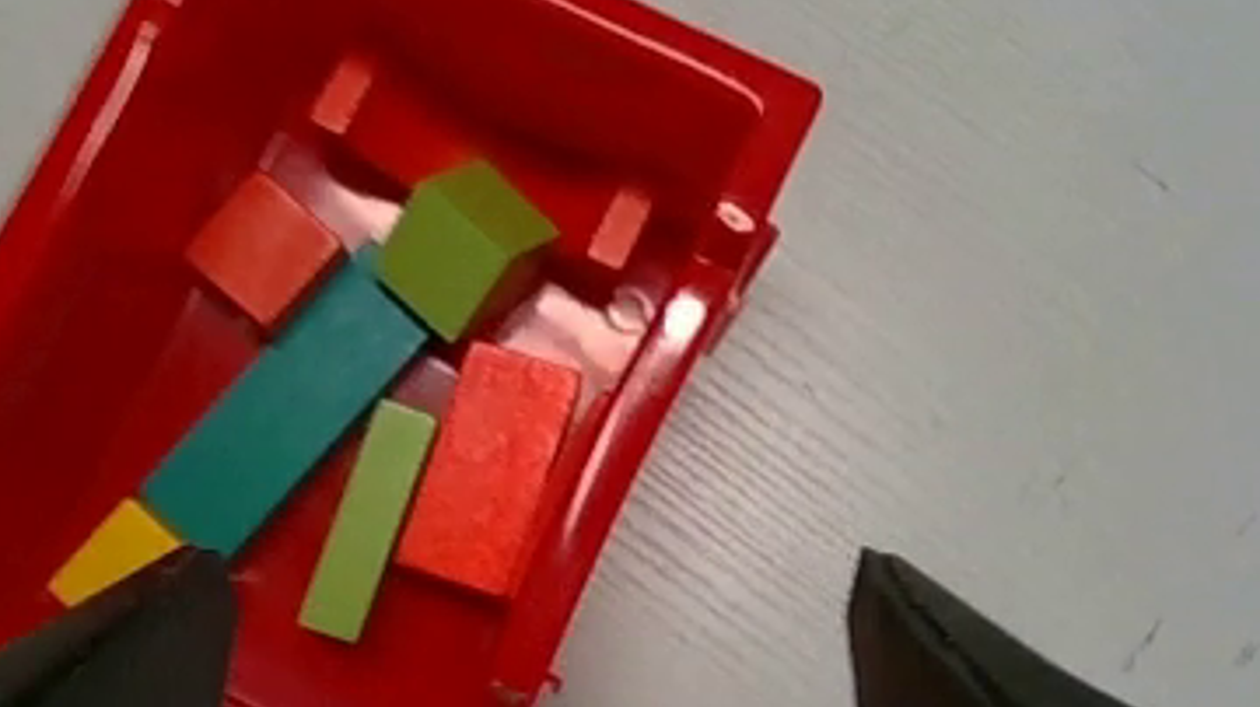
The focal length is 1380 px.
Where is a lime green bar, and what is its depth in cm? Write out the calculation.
Location: (397, 439)
Opposite edges: (326, 631), (408, 411)
Size in pixels = sqrt((408 - 326)**2 + (631 - 411)**2) = 235 px
Physical size ~ 4.8 cm
Distance = focal length * physical size / size in pixels = 1380 * 4.8 / 235 = 28.2 cm
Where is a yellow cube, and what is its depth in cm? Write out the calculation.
Location: (131, 533)
Opposite edges: (51, 590), (156, 521)
Size in pixels = sqrt((156 - 51)**2 + (590 - 521)**2) = 126 px
Physical size ~ 2.5 cm
Distance = focal length * physical size / size in pixels = 1380 * 2.5 / 126 = 27.4 cm
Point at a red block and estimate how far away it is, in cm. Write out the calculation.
Location: (505, 421)
Opposite edges: (451, 582), (526, 356)
Size in pixels = sqrt((526 - 451)**2 + (582 - 356)**2) = 238 px
Physical size ~ 4.9 cm
Distance = focal length * physical size / size in pixels = 1380 * 4.9 / 238 = 28.4 cm
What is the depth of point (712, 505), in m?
0.311
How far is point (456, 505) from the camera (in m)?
0.283
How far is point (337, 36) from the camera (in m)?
0.285
